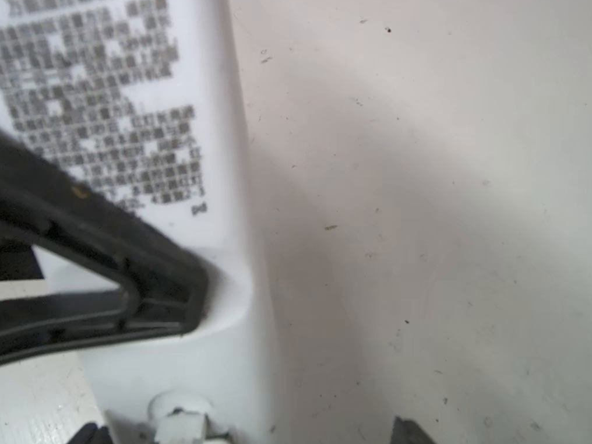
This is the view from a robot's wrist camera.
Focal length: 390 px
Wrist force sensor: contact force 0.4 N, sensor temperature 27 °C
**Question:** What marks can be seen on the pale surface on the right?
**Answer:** Small dark specks and scuffs

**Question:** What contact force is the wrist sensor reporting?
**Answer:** The wrist sensor reports a contact force of 0.4 N.

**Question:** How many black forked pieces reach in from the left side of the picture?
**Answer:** There is one.

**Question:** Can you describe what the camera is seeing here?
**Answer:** A white plastic object with rounded edges and blurry grey print stands on the left, with a black angled part in front of it. The rest of the view is mostly a pale, slightly dirty surface with a soft shadow across it.

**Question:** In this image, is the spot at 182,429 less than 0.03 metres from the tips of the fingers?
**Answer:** Yes.

